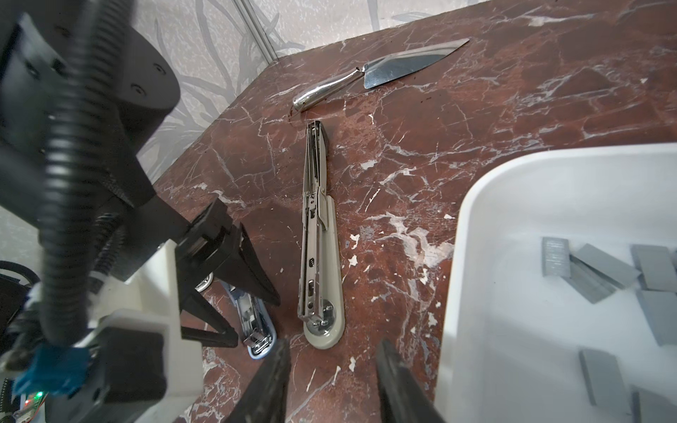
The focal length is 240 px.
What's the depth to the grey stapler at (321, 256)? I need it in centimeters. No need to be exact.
23 centimeters
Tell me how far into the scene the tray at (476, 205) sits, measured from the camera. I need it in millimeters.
145 millimeters
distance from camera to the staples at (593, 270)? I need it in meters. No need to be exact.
0.15 meters
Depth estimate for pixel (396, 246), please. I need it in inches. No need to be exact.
9 inches
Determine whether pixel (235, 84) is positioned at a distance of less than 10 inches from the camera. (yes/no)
no
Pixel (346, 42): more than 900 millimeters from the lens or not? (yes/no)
no
